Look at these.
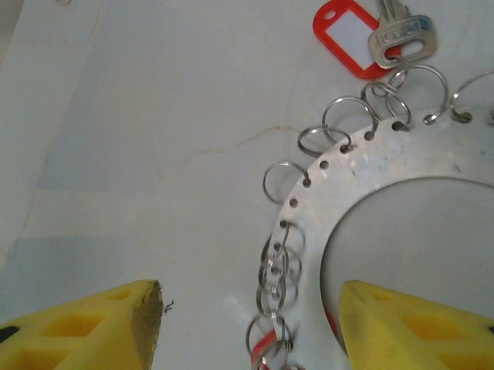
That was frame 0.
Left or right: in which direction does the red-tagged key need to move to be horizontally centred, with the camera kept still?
left
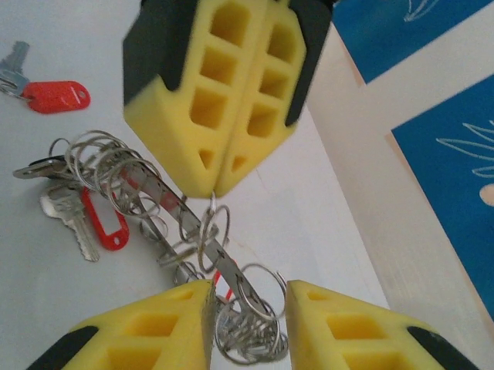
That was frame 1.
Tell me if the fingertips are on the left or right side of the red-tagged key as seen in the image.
right
